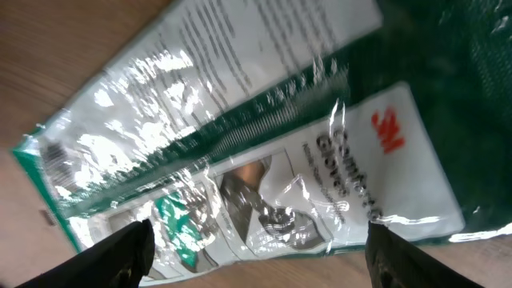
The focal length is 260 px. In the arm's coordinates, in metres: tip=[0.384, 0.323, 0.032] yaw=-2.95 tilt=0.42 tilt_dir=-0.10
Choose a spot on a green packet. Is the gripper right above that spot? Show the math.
Green packet: pixel (250, 151)
Spot straight below the gripper: (284, 192)
Error right in the picture ≈ -0.018 m
Error up in the picture ≈ 0.020 m
Picture right, in the arm's axes = (cos(yaw), sin(yaw)) = (cos(-2.95), sin(-2.95)) = (-0.982, -0.190)
Picture up, in the arm's axes = (-sin(yaw), cos(yaw)) = (0.190, -0.982)
Move = error right × picture right + error up × picture up = -0.018 × (-0.982, -0.190) + 0.020 × (0.190, -0.982) = (0.021, -0.016) m
New position = tip + move = (0.384, 0.323) + (0.021, -0.016) = (0.405, 0.307) m
Distance to move = √(0.021² + (-0.016)²) = 0.026 m
Lined up (within 0.02 m)? 0.026 ≥ 0.02, so no
